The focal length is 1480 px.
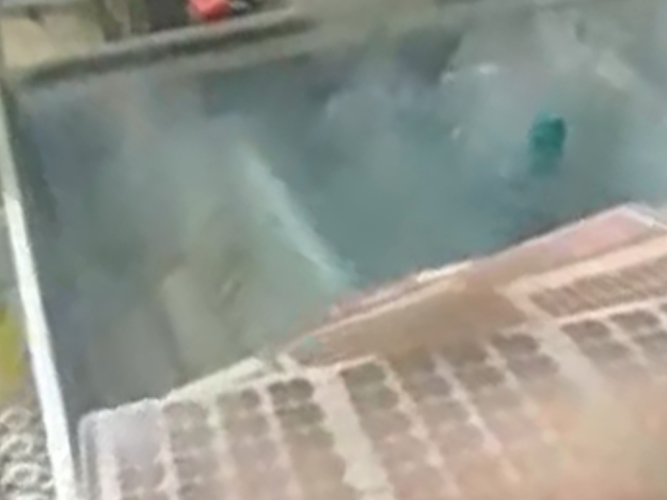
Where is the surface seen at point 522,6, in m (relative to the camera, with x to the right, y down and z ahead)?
(0.149, -0.193, 1.176)

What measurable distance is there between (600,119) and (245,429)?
0.357 m

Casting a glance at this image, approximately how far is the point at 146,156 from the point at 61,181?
0.068 metres

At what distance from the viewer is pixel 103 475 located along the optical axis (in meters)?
0.622

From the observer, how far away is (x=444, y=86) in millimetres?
1087

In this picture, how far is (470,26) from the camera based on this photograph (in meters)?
1.164

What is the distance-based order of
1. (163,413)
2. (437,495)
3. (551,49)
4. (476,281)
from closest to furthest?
(437,495)
(163,413)
(476,281)
(551,49)

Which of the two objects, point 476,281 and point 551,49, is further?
point 551,49

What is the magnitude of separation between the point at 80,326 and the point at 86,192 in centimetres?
31.8

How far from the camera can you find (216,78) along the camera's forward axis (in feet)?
3.650

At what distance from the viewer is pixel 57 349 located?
29.11 inches

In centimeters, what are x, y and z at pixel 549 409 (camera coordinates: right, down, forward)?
(8.9, 6.6, 62.7)

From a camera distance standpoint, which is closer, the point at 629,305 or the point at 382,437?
the point at 382,437

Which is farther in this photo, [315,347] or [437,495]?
[315,347]

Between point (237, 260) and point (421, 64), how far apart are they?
8.66 inches

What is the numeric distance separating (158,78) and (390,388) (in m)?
0.516

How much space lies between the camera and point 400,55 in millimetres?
1144

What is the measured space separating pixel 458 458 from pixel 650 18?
27.54 inches

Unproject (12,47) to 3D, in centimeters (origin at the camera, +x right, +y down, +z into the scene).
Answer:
(-25.6, -16.2, 115.8)

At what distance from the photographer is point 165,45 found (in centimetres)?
111.6

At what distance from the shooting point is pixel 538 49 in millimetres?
1196

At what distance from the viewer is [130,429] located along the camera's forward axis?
65.9 cm

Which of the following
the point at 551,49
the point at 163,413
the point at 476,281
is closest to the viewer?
the point at 163,413
